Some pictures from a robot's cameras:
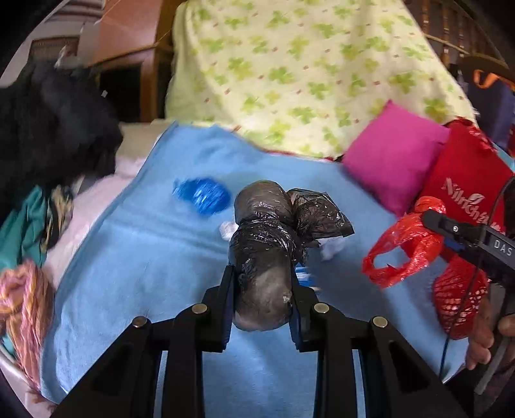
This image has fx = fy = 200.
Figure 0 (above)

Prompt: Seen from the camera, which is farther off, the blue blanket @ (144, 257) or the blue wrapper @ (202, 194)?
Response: The blue wrapper.

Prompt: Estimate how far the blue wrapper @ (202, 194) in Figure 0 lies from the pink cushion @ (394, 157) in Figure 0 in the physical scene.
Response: 0.527 metres.

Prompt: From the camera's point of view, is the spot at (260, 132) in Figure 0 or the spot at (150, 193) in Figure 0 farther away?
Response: The spot at (260, 132) in Figure 0.

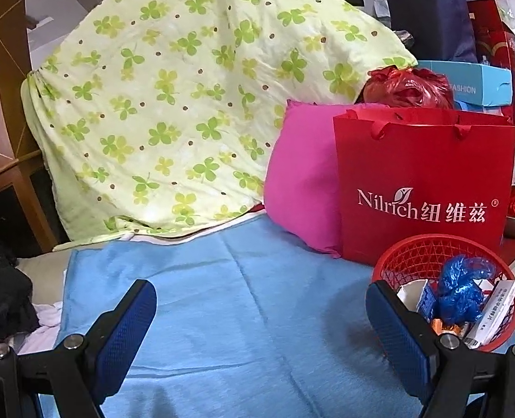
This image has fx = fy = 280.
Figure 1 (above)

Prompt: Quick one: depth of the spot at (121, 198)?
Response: 0.952 metres.

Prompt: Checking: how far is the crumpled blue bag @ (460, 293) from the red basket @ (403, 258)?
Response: 0.130 metres.

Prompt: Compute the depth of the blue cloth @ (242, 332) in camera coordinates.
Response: 0.498 metres.

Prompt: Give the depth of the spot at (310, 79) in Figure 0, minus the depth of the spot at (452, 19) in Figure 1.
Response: 0.244 metres.

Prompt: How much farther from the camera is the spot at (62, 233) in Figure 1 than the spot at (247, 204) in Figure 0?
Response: 0.907 metres.

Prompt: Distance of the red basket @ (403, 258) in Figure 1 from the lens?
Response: 0.418 metres.

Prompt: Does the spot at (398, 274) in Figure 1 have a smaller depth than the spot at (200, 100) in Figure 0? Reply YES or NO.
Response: YES.

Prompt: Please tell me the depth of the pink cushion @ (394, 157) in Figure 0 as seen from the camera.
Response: 0.449 metres.

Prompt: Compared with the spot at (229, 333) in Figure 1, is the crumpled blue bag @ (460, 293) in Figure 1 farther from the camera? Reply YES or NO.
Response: NO.

